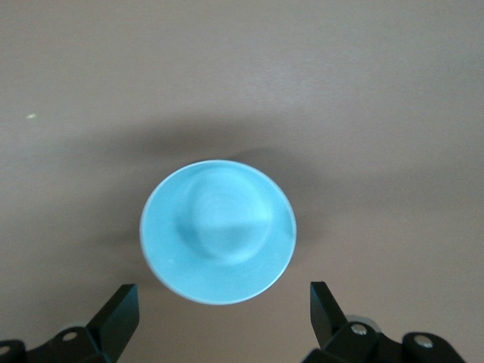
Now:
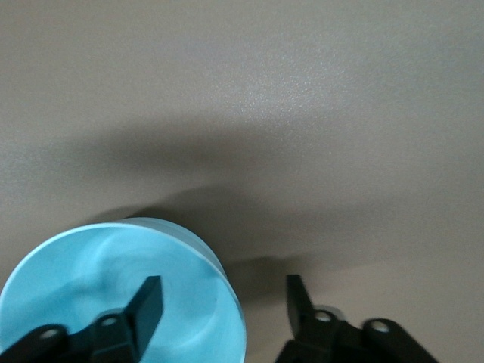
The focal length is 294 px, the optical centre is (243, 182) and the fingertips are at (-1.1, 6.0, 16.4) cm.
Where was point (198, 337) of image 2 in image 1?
[252, 251]
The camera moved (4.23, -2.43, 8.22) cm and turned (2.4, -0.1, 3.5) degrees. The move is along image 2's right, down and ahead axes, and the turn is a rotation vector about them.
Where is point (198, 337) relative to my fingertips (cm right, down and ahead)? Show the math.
Match in image 1: (252, 251)
Lens distortion: small
Corrected for the turn = (252, 251) rotated by (-2.4, 0.1, -3.5) degrees = (257, 263)
Disparity in y = 263 - 337 = -74 px
Pixels from centre = 263 - 182 = 81 px
Depth = (focal length * move down - pixels from centre * move ahead) / disparity = (294 * (-2.43) - 81 * 8.22) / (-74) = (-714.42 - 665.82) / (-74) = -1380.24 / (-74) = 18.7 cm
Right of the camera = (x - centre x) * depth / focal length = (198 - 243) * 18.7 / 294 = -2.9 cm
Down from the camera = (y - centre y) * depth / focal length = (337 - 182) * 18.7 / 294 = 9.9 cm
Offset = (right, down, depth) - fingertips = (-2.9, 9.9, 18.7) - (-1.1, 6.0, 16.4) = (-1.8, 3.9, 2.3) cm
Is that point where the fingertips would close? no
